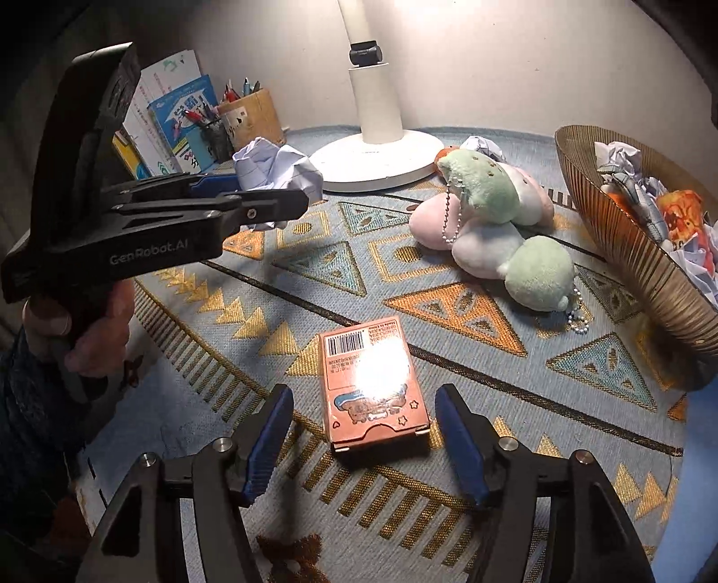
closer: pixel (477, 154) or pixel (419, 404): pixel (419, 404)
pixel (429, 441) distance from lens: 11.3 cm
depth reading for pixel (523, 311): 14.0 cm
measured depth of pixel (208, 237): 8.8 cm
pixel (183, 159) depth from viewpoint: 41.2 cm
